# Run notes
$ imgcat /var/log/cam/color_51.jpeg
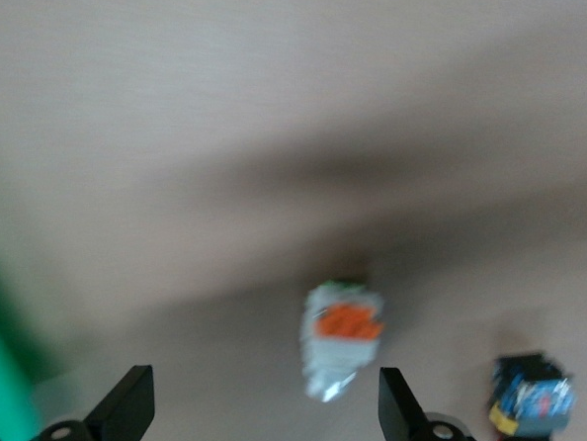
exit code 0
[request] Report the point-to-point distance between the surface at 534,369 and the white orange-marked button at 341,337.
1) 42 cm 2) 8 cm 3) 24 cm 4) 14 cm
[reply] 4
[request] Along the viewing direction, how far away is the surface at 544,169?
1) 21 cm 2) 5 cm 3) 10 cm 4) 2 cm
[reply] 1
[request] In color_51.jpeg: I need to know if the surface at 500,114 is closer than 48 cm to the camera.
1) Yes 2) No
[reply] 1
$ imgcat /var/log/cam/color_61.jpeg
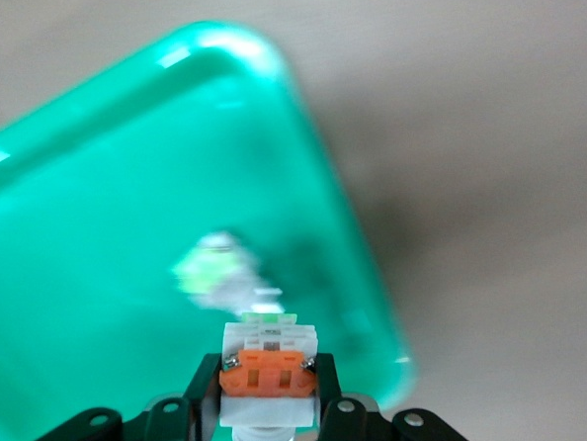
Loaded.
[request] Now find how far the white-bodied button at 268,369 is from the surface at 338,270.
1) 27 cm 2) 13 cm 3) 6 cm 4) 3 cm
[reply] 2
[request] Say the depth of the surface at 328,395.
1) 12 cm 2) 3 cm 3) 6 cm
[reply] 1
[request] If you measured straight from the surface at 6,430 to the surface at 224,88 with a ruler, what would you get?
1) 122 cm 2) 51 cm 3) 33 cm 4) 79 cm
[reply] 3
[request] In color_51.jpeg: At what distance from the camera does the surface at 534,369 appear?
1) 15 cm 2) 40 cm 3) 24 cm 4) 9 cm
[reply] 3
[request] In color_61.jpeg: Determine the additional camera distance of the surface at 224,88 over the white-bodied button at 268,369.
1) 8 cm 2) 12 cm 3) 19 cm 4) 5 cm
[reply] 1
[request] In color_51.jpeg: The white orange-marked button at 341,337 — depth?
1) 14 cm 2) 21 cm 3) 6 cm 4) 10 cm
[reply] 2
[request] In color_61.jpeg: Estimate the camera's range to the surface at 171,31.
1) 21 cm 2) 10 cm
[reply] 1
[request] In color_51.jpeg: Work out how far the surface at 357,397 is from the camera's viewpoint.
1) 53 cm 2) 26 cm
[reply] 2
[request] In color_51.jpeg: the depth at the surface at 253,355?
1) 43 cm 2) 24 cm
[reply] 2
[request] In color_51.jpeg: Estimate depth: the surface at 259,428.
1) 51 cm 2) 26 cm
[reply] 2
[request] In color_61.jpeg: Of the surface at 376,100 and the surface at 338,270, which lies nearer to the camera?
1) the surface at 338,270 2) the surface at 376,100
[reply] 2
